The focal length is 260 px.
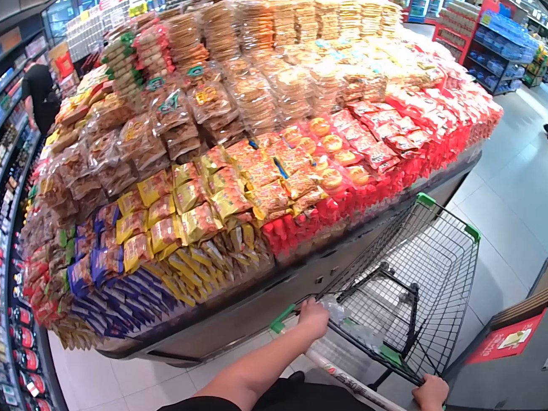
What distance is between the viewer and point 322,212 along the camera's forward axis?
657mm

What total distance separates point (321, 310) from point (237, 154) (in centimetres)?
46.0

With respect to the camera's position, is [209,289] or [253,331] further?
[253,331]

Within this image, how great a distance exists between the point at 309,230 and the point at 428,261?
795mm

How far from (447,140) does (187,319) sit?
1.157m

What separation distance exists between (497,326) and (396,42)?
1766mm

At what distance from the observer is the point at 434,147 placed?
733 millimetres

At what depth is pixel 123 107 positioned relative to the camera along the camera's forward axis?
2.078 feet

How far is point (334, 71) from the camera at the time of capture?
654 mm

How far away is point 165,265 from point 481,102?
143.8cm

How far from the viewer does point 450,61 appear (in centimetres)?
83.3

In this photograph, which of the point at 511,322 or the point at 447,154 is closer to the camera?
the point at 447,154

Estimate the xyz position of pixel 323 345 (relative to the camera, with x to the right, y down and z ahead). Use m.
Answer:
(0.264, 0.841, 1.363)

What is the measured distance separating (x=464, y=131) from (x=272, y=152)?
2.510 ft

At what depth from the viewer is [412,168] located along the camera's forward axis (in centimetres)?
76.1

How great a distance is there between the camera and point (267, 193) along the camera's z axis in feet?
1.863

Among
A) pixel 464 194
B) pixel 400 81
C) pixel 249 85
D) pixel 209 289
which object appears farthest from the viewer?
pixel 464 194

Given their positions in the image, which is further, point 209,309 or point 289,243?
point 209,309

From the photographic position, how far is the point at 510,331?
0.833m

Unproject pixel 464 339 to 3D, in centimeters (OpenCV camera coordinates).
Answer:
(114.3, 85.6, 111.3)

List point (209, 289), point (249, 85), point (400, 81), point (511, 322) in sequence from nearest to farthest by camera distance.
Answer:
1. point (249, 85)
2. point (209, 289)
3. point (400, 81)
4. point (511, 322)

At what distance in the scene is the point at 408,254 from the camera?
1148 millimetres

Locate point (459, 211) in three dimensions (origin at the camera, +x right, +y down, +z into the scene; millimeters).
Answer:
(1544, 41, 1753)
